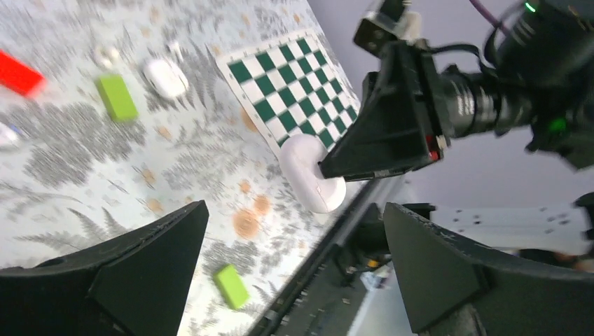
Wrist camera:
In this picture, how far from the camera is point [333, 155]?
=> 23.2 centimeters
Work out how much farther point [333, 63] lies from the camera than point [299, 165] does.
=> 49.9 centimeters
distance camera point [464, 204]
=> 79.0 centimeters
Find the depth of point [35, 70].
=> 29.5 centimeters
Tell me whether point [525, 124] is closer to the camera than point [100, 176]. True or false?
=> True
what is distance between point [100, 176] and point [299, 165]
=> 22.2 centimeters
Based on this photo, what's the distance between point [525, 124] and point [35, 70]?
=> 46.7 centimeters
